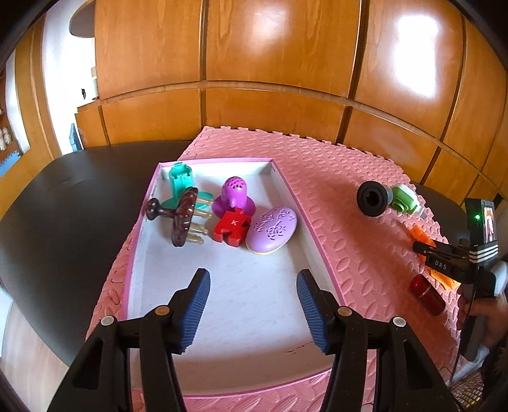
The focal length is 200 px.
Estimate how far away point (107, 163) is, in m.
0.403
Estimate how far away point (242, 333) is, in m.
0.151
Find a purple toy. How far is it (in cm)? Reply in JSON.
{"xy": [233, 196], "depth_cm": 22.8}
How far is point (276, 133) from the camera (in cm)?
46.6
